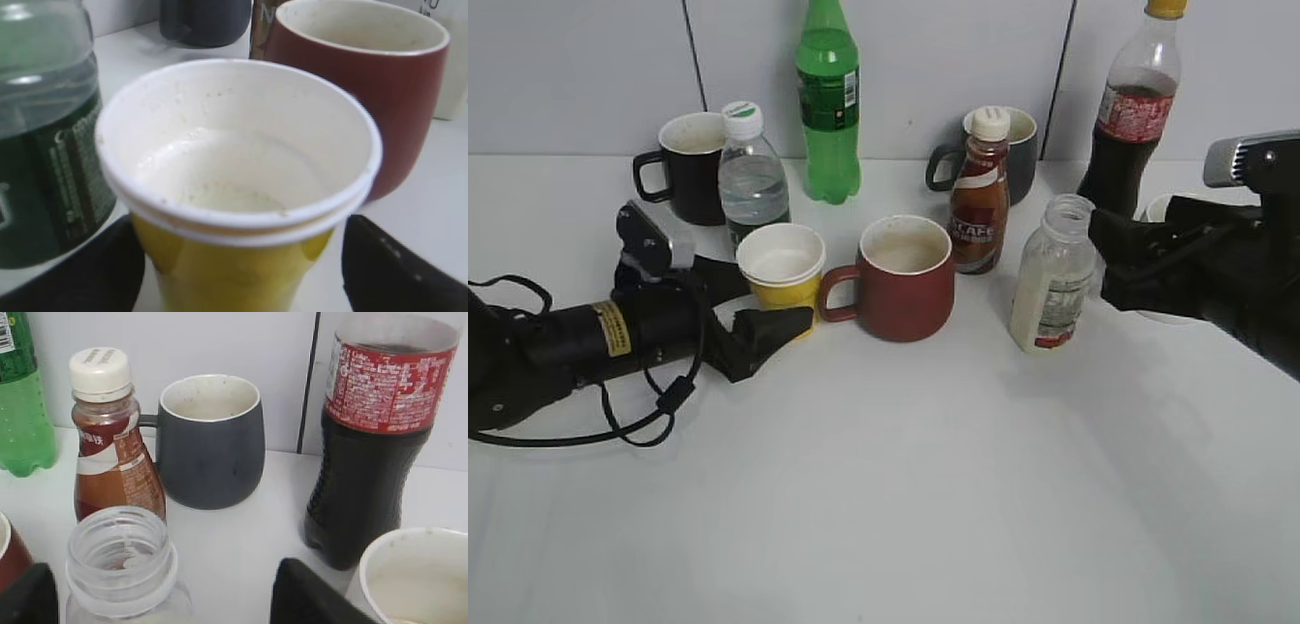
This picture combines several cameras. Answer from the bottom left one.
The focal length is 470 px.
Please tell me the depth of the grey mug at <209, 439> as seen from the camera. Give it in metres. Reply in plain English. Answer: The z-distance from the camera to the grey mug at <209, 439> is 0.333 meters.
To grasp the grey mug at <209, 439>, what opening width is needed? Give it in metres. Reply in plain English. Answer: To grasp the grey mug at <209, 439>, the gripper must open about 0.083 meters.
